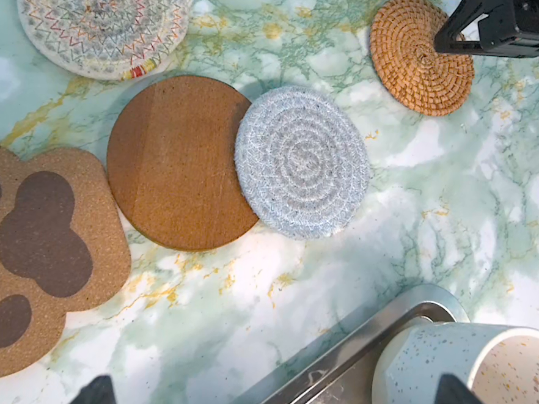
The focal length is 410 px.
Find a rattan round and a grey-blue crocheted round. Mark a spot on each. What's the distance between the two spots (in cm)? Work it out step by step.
Rattan round: pixel (417, 75), depth ≈ 35.1 cm
Grey-blue crocheted round: pixel (300, 170), depth ≈ 28.6 cm
Difference in the image plane ≈ 12.8 cm
Depth difference = 35.1 - 28.6 = 6.5 cm
Total distance = sqrt(difference in the image plane^2 + depth difference^2) = sqrt(12.8^2 + 6.5^2) = 14.4 cm
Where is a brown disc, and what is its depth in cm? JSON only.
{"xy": [175, 164], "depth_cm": 26.3}
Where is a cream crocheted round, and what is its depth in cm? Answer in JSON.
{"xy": [102, 5], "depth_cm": 27.8}
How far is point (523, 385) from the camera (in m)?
0.25
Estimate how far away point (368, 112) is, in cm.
33.2
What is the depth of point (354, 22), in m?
0.35
